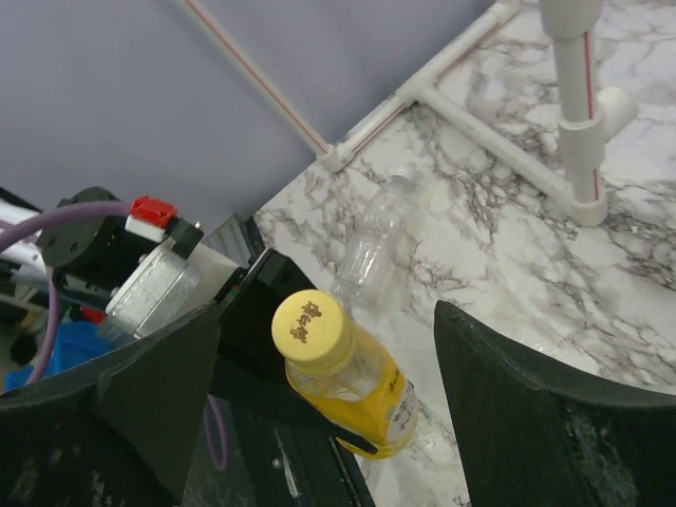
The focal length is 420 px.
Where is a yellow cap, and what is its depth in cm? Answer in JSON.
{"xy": [313, 335], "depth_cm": 15.8}
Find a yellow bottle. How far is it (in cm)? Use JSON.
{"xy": [339, 367], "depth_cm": 16.7}
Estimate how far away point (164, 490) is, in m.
0.100
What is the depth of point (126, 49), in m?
0.570
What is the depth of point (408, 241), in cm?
58.4
